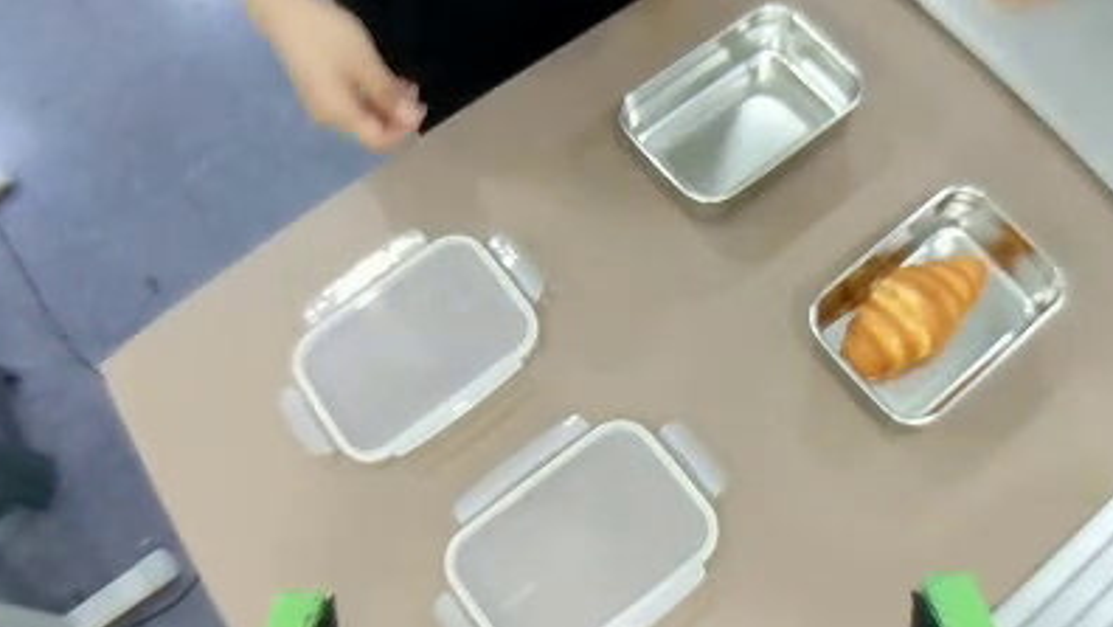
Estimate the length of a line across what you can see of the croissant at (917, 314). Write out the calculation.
Actual size ≈ 6.8 cm
Opposite edges: (881, 279), (945, 342)
Size in pixels = √((945 - 881)² + (342 - 279)²) = 90 px
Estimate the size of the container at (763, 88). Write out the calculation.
Actual size ≈ 18.4 cm
Opposite edges: (656, 167), (827, 40)
Size in pixels = √((827 - 656)² + (167 - 40)²) = 213 px
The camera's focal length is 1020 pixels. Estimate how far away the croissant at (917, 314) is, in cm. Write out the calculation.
Distance = focal length × actual size / size in pixels = 1020 × 6.8 / 90 = 77.1 cm
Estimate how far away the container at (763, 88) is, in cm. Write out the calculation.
Distance = focal length × actual size / size in pixels = 1020 × 18.4 / 213 = 88.1 cm
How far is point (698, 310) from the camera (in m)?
0.804
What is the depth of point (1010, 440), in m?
0.750
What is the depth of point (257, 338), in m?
0.818
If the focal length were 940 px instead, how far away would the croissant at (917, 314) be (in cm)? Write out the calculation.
Distance = focal length × actual size / size in pixels = 940 × 6.8 / 90 = 71.0 cm
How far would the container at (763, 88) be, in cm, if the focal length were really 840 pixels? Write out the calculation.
Distance = focal length × actual size / size in pixels = 840 × 18.4 / 213 = 72.6 cm
